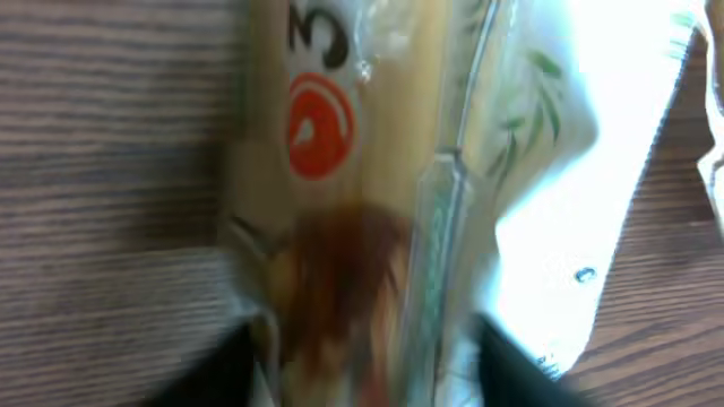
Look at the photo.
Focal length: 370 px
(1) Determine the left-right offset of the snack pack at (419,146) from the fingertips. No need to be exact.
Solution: 12 mm right
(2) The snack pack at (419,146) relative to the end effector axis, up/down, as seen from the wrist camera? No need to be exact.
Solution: 49 mm up
